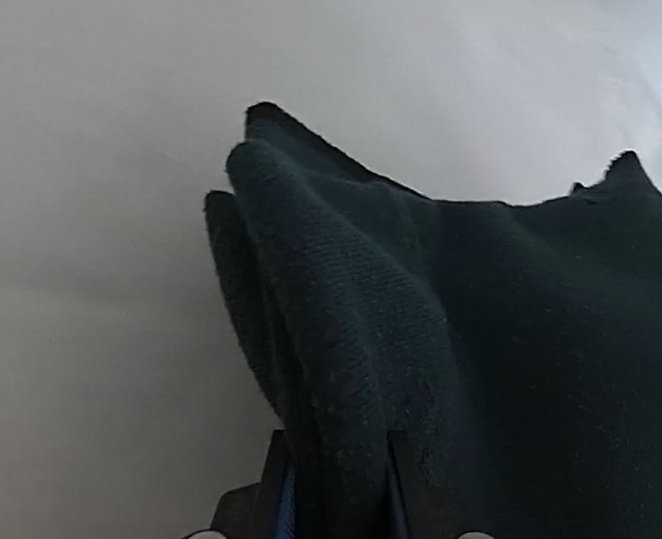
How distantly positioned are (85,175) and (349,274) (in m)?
0.148

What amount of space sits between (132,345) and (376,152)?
19.4cm

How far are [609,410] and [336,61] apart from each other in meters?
0.289

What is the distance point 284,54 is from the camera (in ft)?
1.056

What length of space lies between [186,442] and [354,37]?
1.043 ft

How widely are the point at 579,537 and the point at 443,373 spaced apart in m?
0.064

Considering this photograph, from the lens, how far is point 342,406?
10.4cm

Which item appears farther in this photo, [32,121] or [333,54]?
[333,54]

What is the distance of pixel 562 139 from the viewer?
0.487 m

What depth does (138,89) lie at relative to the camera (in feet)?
0.813

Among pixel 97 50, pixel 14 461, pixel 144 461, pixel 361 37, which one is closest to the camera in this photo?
pixel 14 461

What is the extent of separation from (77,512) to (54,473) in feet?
0.051

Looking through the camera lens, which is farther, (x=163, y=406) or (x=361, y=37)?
(x=361, y=37)

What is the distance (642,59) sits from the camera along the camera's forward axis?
1.665 metres

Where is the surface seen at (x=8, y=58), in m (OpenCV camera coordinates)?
(-0.163, -0.109, 0.215)

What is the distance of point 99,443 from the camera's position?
0.163 m

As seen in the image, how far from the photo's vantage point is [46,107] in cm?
21.5

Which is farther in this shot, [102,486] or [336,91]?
[336,91]

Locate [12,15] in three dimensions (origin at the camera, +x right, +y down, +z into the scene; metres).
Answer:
(-0.176, -0.144, 0.229)

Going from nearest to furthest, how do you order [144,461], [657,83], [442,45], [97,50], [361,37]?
[144,461], [97,50], [361,37], [442,45], [657,83]

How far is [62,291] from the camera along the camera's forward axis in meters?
0.182

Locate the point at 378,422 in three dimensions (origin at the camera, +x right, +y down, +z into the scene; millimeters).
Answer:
(10, 32, 107)

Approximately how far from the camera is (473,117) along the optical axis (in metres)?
0.407
